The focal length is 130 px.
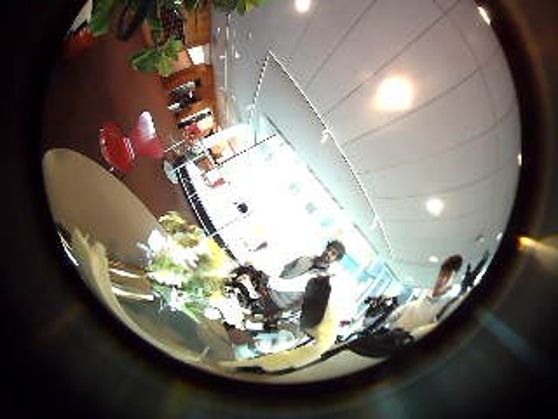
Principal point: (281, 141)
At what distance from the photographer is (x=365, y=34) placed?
3.234 ft

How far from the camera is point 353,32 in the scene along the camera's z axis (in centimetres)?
107.5
